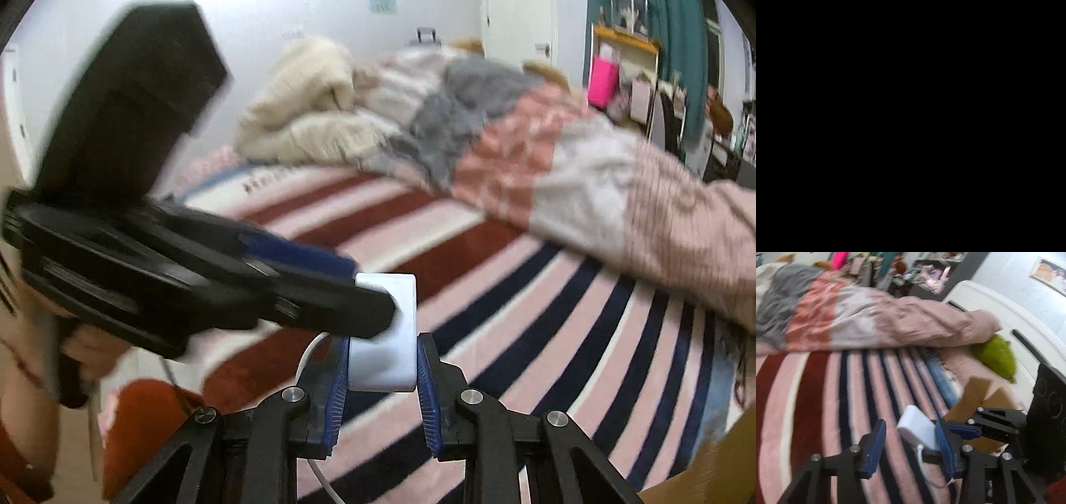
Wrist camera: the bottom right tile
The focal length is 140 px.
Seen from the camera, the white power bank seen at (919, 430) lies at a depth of 11.1 cm.
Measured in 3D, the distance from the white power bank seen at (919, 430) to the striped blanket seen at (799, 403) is 27.8 cm.
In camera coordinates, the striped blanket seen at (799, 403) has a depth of 22.6 cm.
